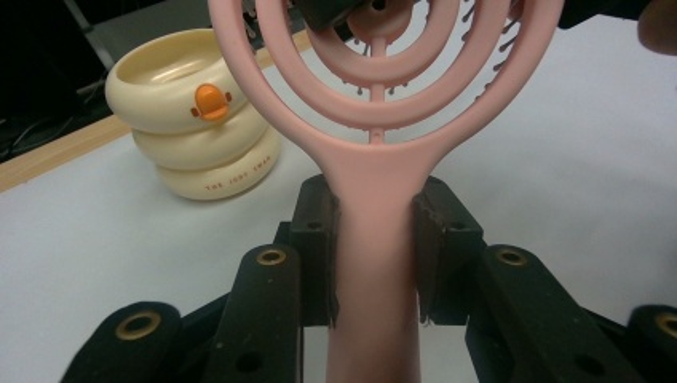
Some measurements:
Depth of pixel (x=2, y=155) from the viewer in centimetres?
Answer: 144.0
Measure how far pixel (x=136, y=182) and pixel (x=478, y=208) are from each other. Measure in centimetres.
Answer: 27.9
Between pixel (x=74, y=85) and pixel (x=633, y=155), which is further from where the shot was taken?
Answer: pixel (x=74, y=85)
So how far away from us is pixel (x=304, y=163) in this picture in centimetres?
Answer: 29.1
